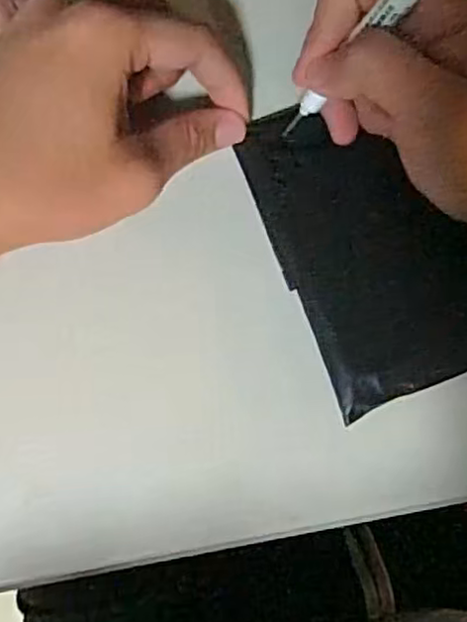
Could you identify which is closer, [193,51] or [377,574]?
[193,51]

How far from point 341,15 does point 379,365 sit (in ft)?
0.44

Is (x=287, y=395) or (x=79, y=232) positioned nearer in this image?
(x=79, y=232)

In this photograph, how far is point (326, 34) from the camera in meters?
0.23

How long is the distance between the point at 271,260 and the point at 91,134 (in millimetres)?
96

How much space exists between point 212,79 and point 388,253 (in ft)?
0.33

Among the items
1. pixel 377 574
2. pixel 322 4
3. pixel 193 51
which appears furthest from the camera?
pixel 377 574

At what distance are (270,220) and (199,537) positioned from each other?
13.7cm

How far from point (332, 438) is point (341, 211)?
0.312ft

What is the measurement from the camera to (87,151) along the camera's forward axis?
9.12 inches

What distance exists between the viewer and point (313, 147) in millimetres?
277

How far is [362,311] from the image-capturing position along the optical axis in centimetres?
26.9

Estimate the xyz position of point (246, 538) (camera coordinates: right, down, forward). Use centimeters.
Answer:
(0.6, 9.3, 27.6)

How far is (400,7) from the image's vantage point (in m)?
0.21

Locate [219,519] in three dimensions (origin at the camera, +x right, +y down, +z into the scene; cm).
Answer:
(-0.6, 8.6, 27.9)

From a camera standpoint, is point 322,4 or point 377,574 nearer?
point 322,4

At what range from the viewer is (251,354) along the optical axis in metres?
0.29

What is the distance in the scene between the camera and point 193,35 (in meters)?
0.25

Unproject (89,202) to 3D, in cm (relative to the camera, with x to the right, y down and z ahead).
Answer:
(-5.2, -4.0, 23.7)

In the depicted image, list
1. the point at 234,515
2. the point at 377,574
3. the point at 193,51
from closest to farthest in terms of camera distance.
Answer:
the point at 193,51
the point at 234,515
the point at 377,574

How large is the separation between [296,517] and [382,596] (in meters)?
0.18

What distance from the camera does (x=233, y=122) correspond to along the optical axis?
0.28 meters

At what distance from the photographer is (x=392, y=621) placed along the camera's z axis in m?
0.41
